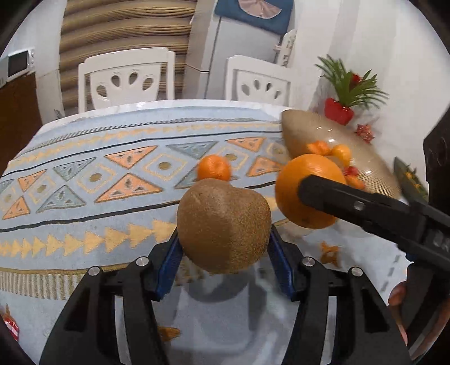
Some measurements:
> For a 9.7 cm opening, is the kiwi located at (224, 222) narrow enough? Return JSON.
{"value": true}
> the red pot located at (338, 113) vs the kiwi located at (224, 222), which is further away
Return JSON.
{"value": "red pot"}
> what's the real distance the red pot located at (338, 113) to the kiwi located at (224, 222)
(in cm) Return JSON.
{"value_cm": 79.9}
